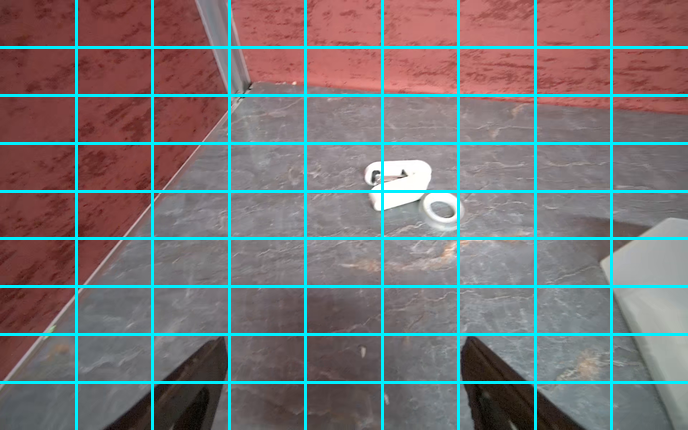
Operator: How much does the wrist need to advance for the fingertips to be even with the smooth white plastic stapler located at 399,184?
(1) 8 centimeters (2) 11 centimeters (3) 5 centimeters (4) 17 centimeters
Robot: 4
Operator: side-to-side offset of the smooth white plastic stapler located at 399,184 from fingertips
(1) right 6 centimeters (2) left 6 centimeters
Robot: 1
